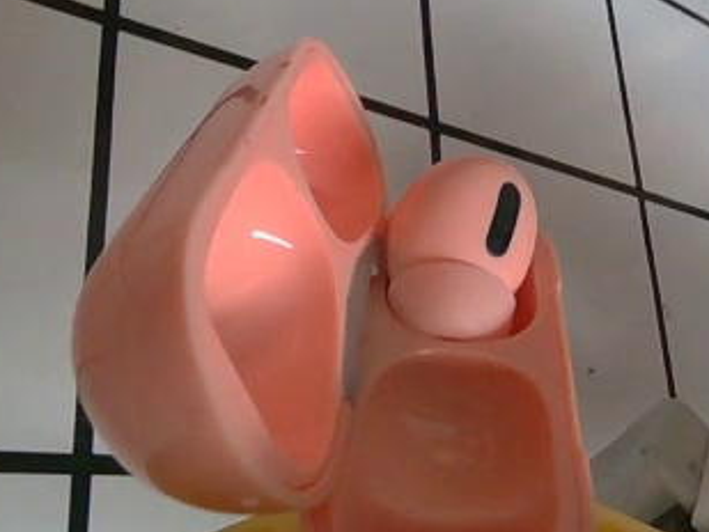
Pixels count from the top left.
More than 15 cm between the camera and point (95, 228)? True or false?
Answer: true
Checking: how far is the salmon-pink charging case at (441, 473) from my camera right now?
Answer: around 7.2 cm
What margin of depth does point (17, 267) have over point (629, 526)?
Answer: around 10.3 cm
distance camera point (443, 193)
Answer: around 8.8 cm
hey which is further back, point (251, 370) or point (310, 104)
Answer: point (310, 104)
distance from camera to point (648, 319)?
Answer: around 30.6 cm
